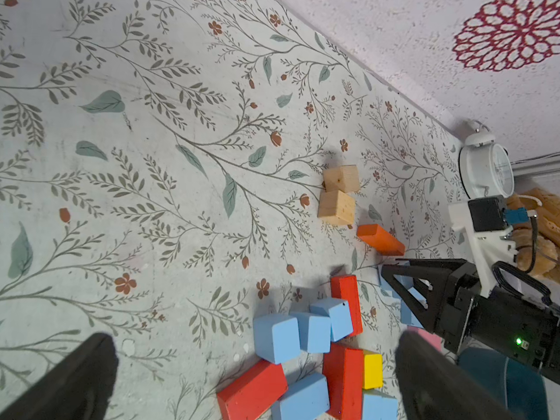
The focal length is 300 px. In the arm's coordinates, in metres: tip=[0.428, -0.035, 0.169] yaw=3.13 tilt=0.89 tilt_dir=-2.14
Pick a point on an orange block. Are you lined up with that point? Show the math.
Orange block: at (373, 235)
Going straight down, the gripper lands at: (143, 297)
Gap right in the picture ~ 0.265 m
Gap up in the picture ~ 0.052 m
Picture right, in the arm's axes = (cos(yaw), sin(yaw)) = (cos(3.13), sin(3.13)) = (-1.000, 0.012)
Picture up, in the arm's axes = (-sin(yaw), cos(yaw)) = (-0.012, -1.000)
Move = gap right * picture right + gap up * picture up = 0.265 * (-1.000, 0.012) + 0.052 * (-0.012, -1.000) = (-0.266, -0.049) m
New position = tip + move = (0.428, -0.035) + (-0.266, -0.049) = (0.162, -0.084) m
Length of the move = sqrt((-0.266)**2 + (-0.049)**2) = 0.270 m
Lined up (within 0.02 m)? 0.270 >= 0.02, so no
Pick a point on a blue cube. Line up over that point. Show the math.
Blue cube: at (275, 337)
Going straight down, the gripper lands at: (143, 297)
Gap right in the picture ~ 0.106 m
Gap up in the picture ~ -0.036 m
Picture right, in the arm's axes = (cos(yaw), sin(yaw)) = (cos(3.13), sin(3.13)) = (-1.000, 0.012)
Picture up, in the arm's axes = (-sin(yaw), cos(yaw)) = (-0.012, -1.000)
Move = gap right * picture right + gap up * picture up = 0.106 * (-1.000, 0.012) + (-0.036) * (-0.012, -1.000) = (-0.106, 0.037) m
New position = tip + move = (0.428, -0.035) + (-0.106, 0.037) = (0.322, 0.002) m
Length of the move = sqrt((-0.106)**2 + 0.037**2) = 0.112 m
Lined up before the move (within 0.02 m)? 0.112 >= 0.02, so no
